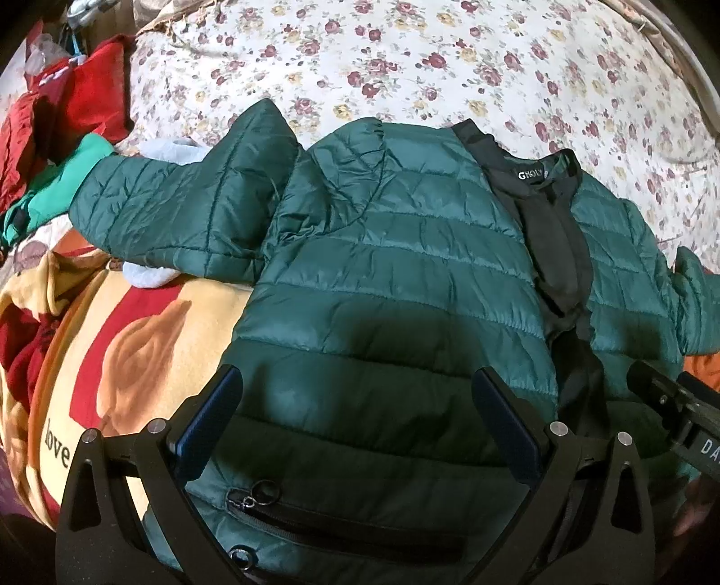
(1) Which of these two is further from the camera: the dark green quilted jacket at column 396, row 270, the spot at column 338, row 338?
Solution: Looks like the dark green quilted jacket at column 396, row 270.
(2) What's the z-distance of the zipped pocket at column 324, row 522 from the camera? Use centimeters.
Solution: Roughly 9 cm.
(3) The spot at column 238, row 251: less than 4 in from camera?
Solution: Nope.
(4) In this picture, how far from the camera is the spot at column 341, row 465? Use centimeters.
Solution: Close to 11 cm.
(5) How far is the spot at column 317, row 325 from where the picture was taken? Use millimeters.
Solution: Roughly 158 mm from the viewpoint.
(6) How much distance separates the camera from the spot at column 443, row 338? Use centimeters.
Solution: It's roughly 16 cm from the lens.
